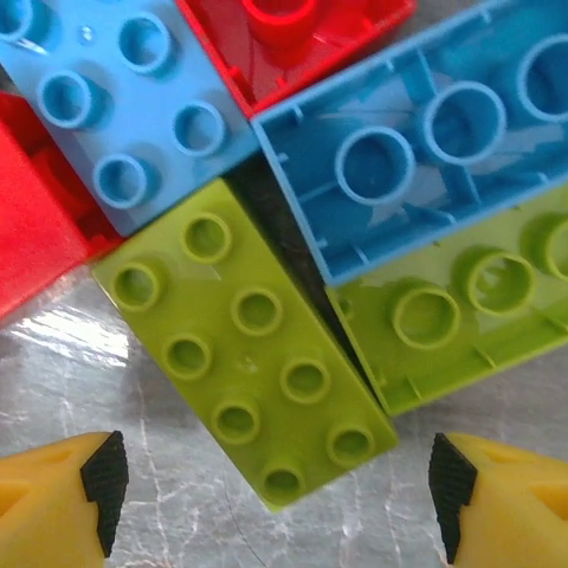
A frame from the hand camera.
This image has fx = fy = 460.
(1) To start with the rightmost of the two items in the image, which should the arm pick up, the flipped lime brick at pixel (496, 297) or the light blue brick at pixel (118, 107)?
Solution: The flipped lime brick
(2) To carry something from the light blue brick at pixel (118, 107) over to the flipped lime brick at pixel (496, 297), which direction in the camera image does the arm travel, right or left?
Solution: Right
